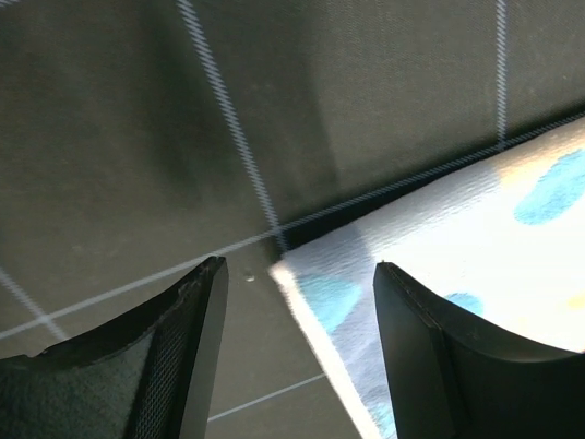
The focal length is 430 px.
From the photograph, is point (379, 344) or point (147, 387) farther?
point (379, 344)

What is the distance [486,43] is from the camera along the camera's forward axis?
0.506 ft

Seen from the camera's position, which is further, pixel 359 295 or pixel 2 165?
pixel 359 295

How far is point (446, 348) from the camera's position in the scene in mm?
74

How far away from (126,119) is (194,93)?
0.025 m

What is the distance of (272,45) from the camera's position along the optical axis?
0.140 m

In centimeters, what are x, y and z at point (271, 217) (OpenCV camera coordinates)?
(-0.9, -0.1, 17.9)

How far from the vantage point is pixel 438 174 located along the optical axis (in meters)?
0.185

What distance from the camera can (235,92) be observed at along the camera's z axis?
0.481 ft

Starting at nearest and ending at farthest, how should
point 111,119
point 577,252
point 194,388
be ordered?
1. point 194,388
2. point 111,119
3. point 577,252

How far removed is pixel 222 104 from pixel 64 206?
0.225 ft

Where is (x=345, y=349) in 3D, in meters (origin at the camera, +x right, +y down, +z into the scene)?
(0.028, 0.067, 0.222)

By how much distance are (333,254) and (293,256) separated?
0.017m

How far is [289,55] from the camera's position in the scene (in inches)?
5.64

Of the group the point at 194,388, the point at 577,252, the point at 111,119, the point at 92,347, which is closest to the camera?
the point at 92,347

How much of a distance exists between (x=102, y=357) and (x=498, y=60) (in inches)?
6.49

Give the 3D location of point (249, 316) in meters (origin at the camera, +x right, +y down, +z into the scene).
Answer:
(-0.021, 0.047, 0.209)

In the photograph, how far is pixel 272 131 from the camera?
15.7 cm

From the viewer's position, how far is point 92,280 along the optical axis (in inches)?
7.01

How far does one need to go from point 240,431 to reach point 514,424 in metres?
0.238

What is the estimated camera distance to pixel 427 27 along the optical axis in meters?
0.147

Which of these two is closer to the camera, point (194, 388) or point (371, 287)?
point (194, 388)
